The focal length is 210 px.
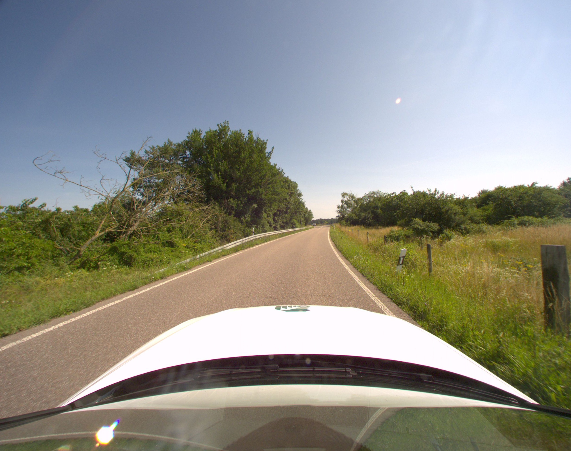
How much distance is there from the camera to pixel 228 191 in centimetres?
2028

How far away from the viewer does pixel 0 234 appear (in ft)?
19.4

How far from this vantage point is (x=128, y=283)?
5.30 metres

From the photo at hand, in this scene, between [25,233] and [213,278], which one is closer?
[213,278]

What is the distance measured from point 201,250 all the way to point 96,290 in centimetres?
701

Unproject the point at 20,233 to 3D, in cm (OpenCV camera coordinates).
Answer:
(-906, 32, 720)

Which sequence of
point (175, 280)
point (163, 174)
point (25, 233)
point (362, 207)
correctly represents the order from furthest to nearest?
point (362, 207)
point (163, 174)
point (25, 233)
point (175, 280)

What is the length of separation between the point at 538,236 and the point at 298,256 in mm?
14373

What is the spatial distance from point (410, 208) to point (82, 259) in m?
27.1

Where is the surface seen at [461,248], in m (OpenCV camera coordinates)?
(10.51, 1.45, 13.04)

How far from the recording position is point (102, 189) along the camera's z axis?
1104cm

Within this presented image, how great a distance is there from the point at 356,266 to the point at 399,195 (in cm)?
5298

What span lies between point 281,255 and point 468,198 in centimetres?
5917

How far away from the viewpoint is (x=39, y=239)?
8.00 meters

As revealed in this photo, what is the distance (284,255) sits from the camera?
33.9 feet

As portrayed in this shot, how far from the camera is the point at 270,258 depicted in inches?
374

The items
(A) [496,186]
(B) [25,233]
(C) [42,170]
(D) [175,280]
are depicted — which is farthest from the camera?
(A) [496,186]

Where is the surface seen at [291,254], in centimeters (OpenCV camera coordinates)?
(10, 150, 1091)

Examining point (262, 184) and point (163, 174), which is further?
point (262, 184)

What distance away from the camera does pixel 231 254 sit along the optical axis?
11.2 meters

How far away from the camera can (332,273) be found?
21.8 ft

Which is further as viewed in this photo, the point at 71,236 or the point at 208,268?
the point at 71,236

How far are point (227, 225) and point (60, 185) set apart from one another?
11.8 m
